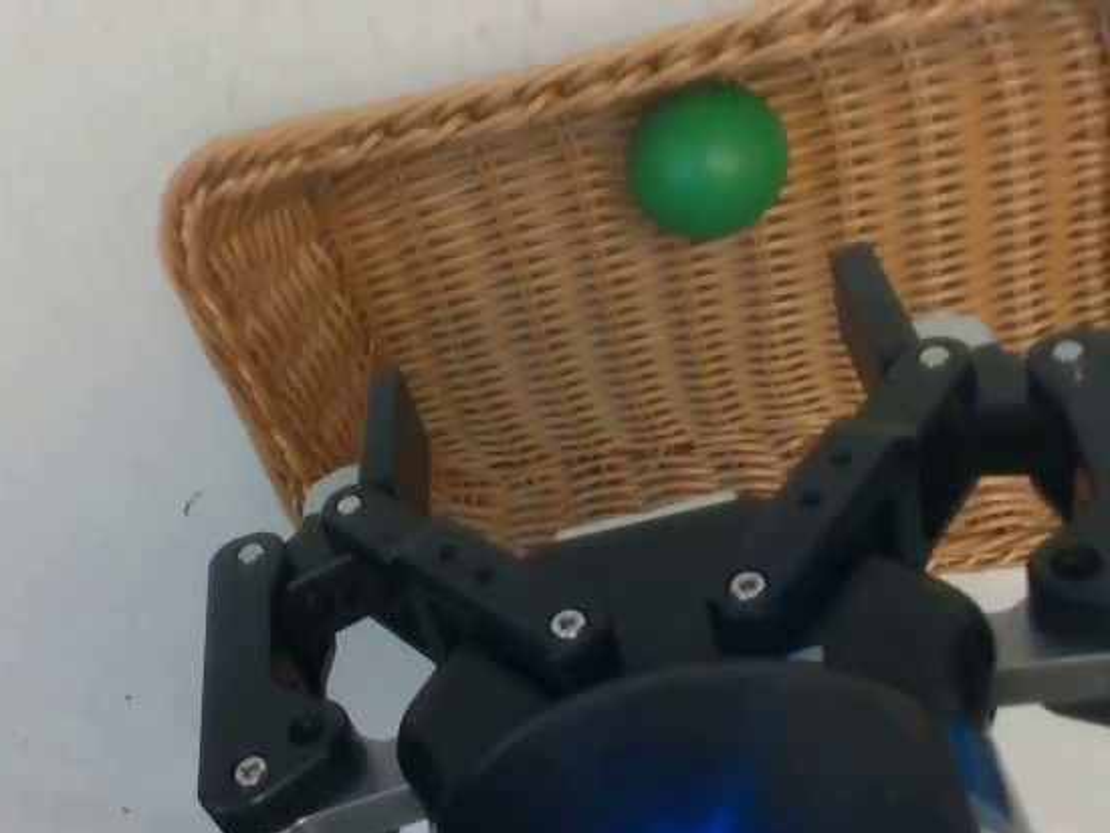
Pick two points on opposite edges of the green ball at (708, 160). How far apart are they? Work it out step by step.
Physical span ≈ 4.3 cm
Endpoints: (631, 186), (784, 135)
Span in pixels = √((784 - 631)² + (186 - 135)²) = 161 px
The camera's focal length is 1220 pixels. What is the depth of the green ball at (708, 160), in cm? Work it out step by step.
Depth = focal length × physical span / span in pixels = 1220 × 4.3 / 161 = 32.6 cm
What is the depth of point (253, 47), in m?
0.38
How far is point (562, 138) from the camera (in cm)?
37.5
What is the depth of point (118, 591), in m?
0.54
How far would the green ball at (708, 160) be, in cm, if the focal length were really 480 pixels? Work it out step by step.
Depth = focal length × physical span / span in pixels = 480 × 4.3 / 161 = 12.8 cm
